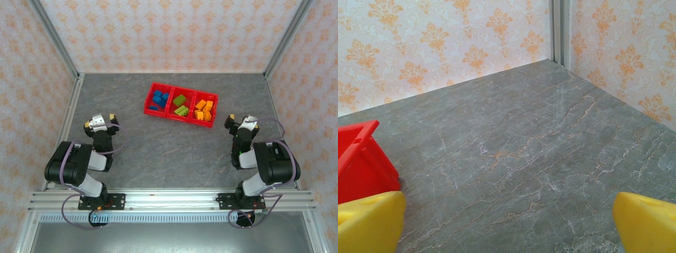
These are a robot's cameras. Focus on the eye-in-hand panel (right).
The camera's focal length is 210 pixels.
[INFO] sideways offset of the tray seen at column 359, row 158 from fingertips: 13.3 cm left
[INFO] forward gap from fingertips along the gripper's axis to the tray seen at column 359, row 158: 8.1 cm
